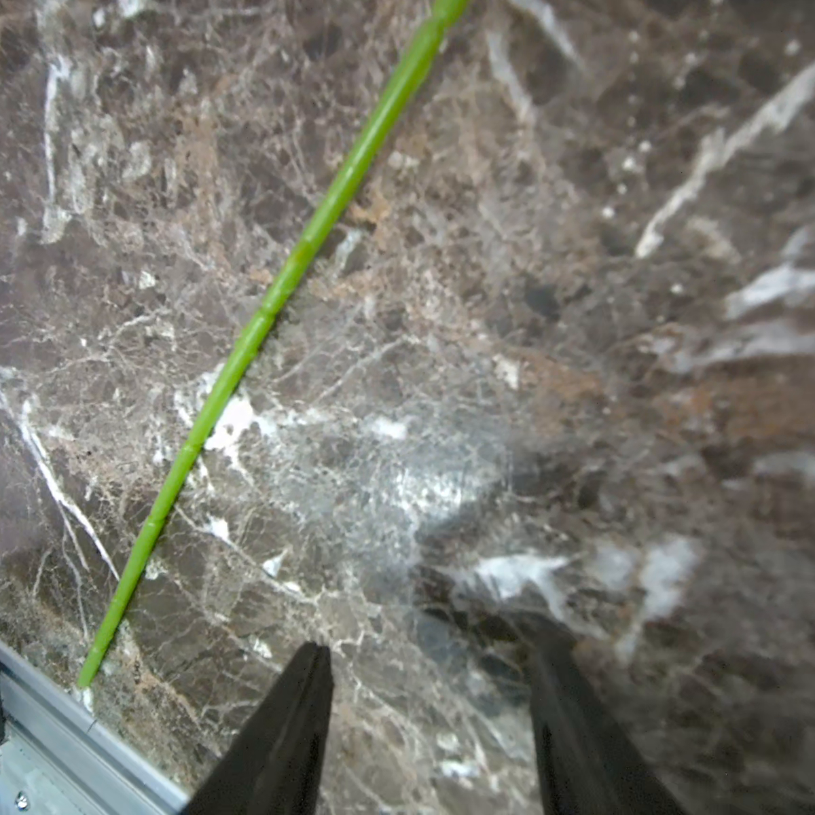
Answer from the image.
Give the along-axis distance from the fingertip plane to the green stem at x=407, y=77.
Roughly 1.9 in.
